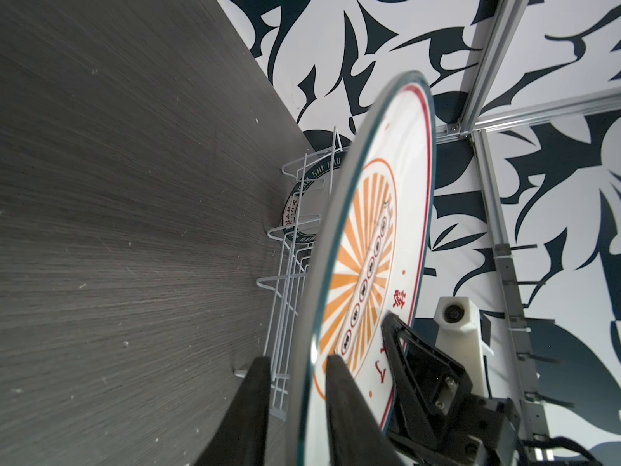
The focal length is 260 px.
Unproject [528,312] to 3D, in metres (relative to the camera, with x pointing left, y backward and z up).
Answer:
(-0.510, -0.650, -0.174)

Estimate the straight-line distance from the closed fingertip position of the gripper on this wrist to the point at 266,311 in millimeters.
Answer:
323

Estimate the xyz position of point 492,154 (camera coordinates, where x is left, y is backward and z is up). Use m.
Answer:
(-0.489, -0.729, 0.200)

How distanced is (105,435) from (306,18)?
1.787ft

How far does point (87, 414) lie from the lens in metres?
0.17

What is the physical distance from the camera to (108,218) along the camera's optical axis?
0.18 metres

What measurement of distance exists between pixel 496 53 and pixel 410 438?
59.2 centimetres

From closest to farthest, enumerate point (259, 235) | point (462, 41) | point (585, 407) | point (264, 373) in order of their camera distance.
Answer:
point (264, 373)
point (259, 235)
point (462, 41)
point (585, 407)

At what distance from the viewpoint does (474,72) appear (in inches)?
22.44

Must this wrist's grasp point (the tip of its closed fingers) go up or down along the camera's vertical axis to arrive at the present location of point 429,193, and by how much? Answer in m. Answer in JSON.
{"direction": "up", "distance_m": 0.076}

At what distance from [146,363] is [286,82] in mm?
535

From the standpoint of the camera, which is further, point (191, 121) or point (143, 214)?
point (191, 121)

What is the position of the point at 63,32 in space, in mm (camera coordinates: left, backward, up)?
(170, -164, 128)

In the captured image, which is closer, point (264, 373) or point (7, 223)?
point (264, 373)

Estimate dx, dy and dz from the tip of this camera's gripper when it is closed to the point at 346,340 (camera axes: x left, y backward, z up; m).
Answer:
(-0.024, -0.042, -0.004)

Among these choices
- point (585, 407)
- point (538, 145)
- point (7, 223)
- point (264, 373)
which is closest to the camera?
point (264, 373)

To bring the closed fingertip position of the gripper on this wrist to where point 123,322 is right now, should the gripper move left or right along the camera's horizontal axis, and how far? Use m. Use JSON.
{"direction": "left", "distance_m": 0.136}

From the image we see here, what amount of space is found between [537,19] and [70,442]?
772mm

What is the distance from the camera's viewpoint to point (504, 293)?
65.7cm

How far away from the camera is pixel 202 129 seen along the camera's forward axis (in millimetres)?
294

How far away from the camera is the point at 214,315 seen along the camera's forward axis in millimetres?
289

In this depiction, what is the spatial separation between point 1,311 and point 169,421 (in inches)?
6.06

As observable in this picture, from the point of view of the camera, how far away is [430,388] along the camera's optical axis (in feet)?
0.70

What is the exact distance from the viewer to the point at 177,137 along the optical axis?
0.840ft

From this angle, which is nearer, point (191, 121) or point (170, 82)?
point (170, 82)

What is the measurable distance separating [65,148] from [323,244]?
19.5 centimetres

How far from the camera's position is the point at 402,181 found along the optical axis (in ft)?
0.56
